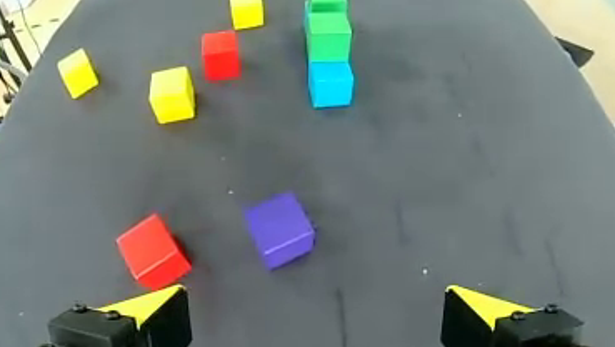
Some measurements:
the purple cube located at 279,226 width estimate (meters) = 0.031
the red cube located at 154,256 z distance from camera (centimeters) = 17.1
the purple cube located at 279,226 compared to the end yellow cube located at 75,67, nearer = purple cube
